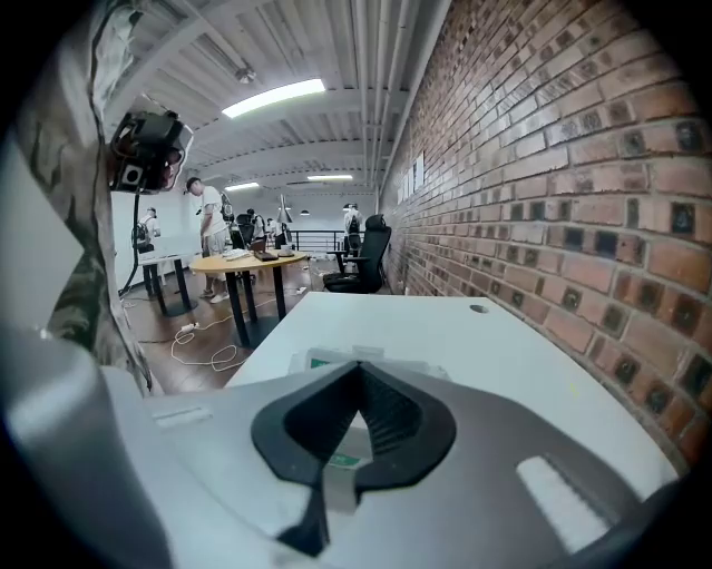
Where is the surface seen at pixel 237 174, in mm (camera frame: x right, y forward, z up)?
(-3385, 3696, 3127)

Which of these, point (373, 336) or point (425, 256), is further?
point (425, 256)

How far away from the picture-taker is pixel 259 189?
4.160m

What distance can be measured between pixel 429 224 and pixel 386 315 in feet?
2.971

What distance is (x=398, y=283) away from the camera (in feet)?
6.645

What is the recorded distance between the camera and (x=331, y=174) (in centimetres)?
387.7

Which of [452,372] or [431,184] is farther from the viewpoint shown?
[431,184]

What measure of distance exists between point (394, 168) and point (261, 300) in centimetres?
286.7

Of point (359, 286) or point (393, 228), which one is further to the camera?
point (393, 228)

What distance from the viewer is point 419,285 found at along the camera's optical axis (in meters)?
1.221

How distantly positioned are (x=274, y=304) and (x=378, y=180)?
12.254 ft

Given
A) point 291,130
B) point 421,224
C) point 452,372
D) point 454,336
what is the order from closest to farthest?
point 452,372 → point 454,336 → point 421,224 → point 291,130

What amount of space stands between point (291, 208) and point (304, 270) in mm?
2063

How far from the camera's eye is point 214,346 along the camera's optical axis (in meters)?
1.199

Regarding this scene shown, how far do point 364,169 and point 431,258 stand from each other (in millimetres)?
3495

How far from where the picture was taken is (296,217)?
4.520 m

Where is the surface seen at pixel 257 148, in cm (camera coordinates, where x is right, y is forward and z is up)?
(-224.5, 286.6, 307.5)

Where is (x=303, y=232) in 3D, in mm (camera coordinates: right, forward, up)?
(-1465, 4464, 1460)

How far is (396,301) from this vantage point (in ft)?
1.514

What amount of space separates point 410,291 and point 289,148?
3.954 m

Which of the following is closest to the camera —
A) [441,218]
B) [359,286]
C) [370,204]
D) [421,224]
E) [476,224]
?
[476,224]

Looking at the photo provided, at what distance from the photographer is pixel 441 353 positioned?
25.3 cm

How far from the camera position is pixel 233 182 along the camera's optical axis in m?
3.931
